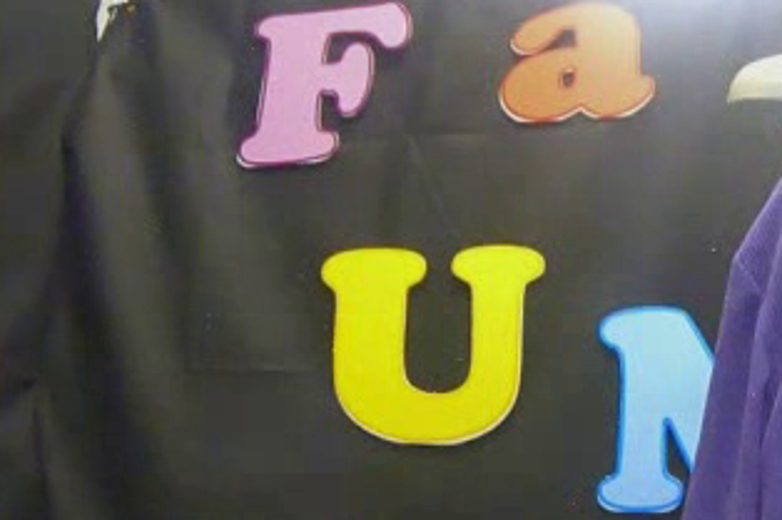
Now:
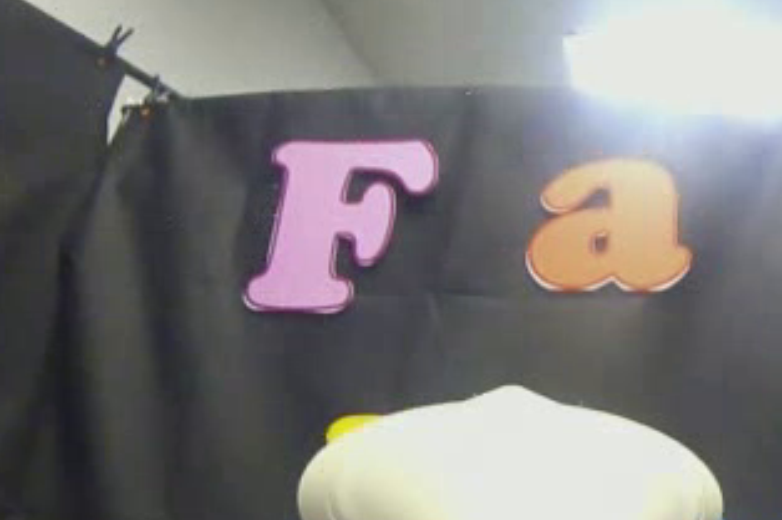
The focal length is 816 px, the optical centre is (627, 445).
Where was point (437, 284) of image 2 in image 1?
[416, 127]
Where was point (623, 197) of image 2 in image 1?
[588, 36]
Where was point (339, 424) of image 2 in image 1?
[332, 261]
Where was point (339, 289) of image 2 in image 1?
[325, 141]
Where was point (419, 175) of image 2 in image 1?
[395, 33]
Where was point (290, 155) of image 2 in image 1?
[271, 28]
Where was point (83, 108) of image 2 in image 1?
[71, 13]
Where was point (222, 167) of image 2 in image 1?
[208, 47]
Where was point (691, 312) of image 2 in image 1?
[657, 136]
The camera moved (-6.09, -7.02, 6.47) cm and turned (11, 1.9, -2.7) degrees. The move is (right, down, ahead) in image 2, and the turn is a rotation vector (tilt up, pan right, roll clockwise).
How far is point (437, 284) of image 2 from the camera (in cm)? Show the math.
Same point in image 1: (416, 127)
Lens distortion: too large to triangulate
Depth ≈ 105.6 cm
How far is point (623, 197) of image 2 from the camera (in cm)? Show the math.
Same point in image 1: (588, 36)
Lens distortion: too large to triangulate
Depth ≈ 108.8 cm
